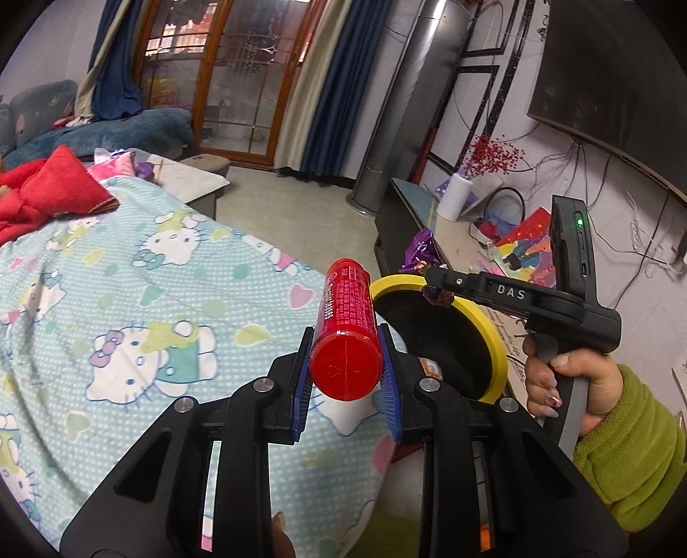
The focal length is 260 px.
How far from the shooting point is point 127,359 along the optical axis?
16.0 centimetres

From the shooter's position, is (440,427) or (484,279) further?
(484,279)

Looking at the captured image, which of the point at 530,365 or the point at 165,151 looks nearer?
the point at 530,365

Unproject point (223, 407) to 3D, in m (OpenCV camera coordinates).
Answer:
(-0.037, 0.041, 0.067)

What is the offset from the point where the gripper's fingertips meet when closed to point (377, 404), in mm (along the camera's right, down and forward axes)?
(29, 77, 73)

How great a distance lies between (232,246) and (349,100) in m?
1.864

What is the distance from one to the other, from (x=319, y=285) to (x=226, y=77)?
2.416 m

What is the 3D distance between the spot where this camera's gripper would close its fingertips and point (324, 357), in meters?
0.040

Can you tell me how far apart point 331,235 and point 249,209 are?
0.535 m

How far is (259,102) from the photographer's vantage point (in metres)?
1.869

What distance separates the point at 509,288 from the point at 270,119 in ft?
7.818

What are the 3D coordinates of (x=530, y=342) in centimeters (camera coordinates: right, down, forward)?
(15.6, 5.8, 17.5)

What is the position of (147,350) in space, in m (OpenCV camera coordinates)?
(-0.170, 0.067, 0.177)

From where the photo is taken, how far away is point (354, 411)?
193mm

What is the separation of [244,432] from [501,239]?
1060 mm

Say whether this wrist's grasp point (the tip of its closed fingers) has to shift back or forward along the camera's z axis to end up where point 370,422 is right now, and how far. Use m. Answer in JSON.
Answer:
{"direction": "forward", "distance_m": 0.058}

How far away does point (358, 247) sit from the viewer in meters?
1.524

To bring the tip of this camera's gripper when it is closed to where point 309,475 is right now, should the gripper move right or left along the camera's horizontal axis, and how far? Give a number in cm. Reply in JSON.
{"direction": "left", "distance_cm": 2.3}

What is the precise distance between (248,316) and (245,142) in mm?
2363

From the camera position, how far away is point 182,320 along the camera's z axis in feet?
0.695

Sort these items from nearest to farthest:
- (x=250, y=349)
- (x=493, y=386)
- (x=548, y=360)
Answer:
1. (x=548, y=360)
2. (x=250, y=349)
3. (x=493, y=386)

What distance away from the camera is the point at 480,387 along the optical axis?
1.203 ft

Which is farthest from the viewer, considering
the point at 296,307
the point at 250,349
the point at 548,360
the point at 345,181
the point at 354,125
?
the point at 345,181

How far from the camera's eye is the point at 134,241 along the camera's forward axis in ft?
0.869

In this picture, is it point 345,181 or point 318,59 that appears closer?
point 318,59

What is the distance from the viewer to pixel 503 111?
0.990 meters

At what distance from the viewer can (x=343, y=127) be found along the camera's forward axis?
1.813 metres
